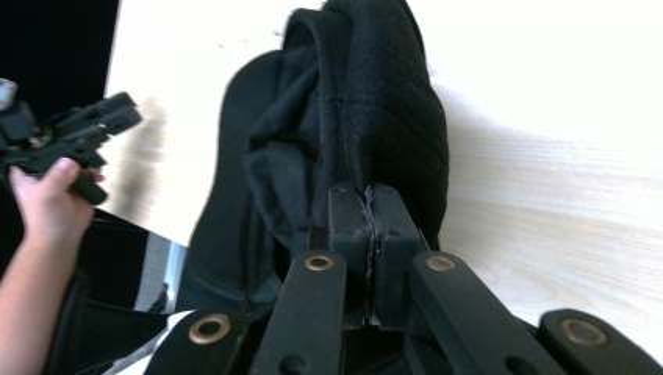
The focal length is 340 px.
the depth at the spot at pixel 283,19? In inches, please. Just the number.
13.3
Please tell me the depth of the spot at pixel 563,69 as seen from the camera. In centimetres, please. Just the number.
20.1
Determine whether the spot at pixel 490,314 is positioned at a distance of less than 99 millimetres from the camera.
Yes.
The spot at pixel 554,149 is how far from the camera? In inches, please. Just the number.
7.9
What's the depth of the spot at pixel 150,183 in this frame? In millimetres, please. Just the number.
461
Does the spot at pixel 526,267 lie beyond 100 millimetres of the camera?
Yes.
